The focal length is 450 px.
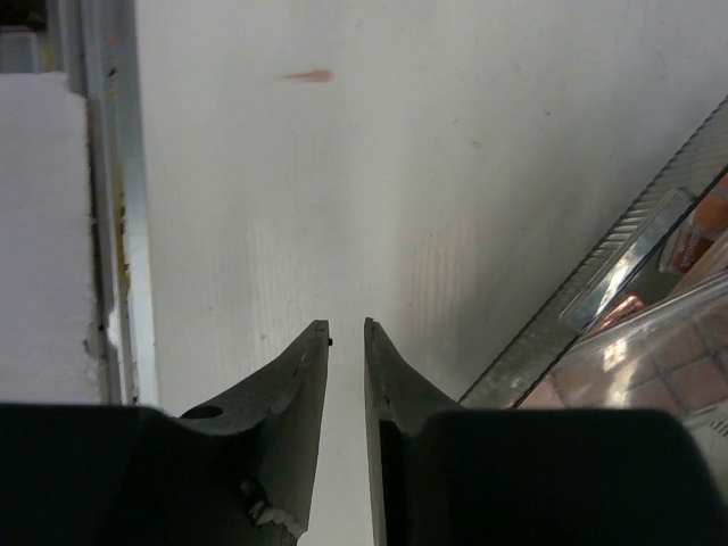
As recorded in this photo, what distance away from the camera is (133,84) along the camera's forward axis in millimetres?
275

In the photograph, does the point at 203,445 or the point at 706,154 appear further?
the point at 706,154

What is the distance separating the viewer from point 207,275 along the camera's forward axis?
279mm

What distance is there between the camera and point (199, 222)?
276 millimetres

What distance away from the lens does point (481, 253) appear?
0.892 feet

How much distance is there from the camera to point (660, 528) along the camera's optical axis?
0.028m

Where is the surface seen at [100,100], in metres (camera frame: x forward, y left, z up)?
(0.280, 0.168, 0.114)

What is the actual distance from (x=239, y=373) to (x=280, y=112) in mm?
165

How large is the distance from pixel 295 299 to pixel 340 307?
0.095 feet

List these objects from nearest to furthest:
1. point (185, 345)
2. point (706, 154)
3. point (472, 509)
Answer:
point (472, 509)
point (706, 154)
point (185, 345)

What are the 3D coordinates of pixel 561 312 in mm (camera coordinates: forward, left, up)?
(190, -84, -14)

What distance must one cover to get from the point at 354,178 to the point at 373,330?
15.8 centimetres

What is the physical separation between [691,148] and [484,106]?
0.355 feet

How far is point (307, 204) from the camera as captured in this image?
27.2cm

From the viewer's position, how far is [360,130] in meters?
0.267

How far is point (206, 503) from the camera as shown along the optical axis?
0.155ft

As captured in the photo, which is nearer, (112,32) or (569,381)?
(569,381)

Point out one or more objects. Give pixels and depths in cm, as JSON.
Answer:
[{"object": "drawer", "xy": [620, 267], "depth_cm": 17.3}, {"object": "metal rail", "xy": [114, 205], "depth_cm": 28.7}]
